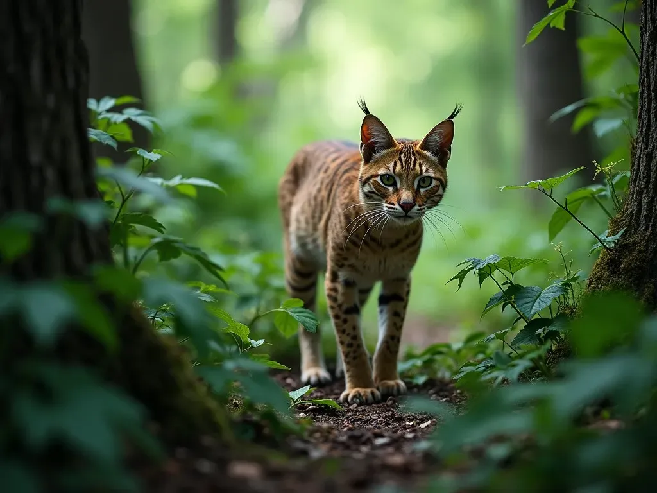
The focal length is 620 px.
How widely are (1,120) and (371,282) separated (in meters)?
3.21

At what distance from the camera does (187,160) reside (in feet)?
32.6

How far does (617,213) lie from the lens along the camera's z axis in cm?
371

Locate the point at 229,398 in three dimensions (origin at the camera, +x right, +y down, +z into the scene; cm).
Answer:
(-57, 88, 357)

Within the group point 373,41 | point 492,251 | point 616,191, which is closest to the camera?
point 616,191

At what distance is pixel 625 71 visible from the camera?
1212 centimetres

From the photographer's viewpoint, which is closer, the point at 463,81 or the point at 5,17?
the point at 5,17

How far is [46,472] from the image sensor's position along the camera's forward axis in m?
1.99

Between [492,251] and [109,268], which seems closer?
[109,268]

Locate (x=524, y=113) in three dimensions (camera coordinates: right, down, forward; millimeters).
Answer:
(3327, -2249, 10500)

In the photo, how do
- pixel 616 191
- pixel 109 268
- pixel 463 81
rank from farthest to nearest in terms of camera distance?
pixel 463 81 > pixel 616 191 > pixel 109 268

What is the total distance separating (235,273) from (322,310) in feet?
3.42

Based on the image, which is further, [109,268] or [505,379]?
[505,379]

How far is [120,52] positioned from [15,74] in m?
6.40

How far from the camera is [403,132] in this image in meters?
30.9

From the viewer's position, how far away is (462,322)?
324 inches

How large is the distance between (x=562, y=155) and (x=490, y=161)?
48.2 feet

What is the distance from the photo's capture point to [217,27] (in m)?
16.5

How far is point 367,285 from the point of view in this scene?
5293mm

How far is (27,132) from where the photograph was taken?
2.45m

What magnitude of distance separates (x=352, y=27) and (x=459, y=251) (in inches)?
819

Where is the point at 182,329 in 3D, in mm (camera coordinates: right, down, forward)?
(-600, 342, 2543)

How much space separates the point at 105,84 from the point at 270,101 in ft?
23.9
